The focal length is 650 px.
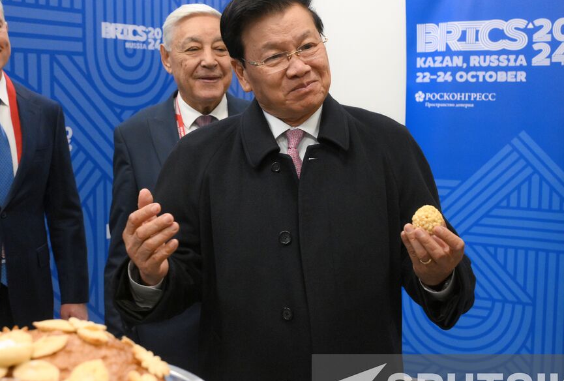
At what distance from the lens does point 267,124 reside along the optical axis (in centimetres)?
163

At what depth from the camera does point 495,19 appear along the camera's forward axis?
3.89 m

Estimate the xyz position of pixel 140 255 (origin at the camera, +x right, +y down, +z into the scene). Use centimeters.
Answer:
(-27, 13, 126)

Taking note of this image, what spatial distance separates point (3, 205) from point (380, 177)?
1.38 m

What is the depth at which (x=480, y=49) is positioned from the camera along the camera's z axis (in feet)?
13.0

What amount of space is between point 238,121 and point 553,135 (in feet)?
8.86

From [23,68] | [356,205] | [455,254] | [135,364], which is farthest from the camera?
[23,68]

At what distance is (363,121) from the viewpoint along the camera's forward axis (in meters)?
1.70

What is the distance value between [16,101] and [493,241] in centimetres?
287

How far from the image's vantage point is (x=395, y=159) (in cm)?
164

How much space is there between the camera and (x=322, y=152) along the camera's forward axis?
1579mm

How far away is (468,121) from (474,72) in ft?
0.98

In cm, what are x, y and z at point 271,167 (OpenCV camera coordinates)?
(-3, -6, 157)

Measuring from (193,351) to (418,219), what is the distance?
117 centimetres

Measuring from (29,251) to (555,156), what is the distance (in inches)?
115

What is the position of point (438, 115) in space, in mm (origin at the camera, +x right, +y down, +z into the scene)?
(986, -471, 4103)

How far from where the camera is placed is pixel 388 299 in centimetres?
158

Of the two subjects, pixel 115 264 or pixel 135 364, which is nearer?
pixel 135 364

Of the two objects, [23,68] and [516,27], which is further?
[516,27]

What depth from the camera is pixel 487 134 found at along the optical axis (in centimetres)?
398

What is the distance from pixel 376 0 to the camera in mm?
4537

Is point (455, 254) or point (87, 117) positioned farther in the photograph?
point (87, 117)

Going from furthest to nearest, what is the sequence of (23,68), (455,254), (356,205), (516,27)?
(516,27) > (23,68) > (356,205) > (455,254)
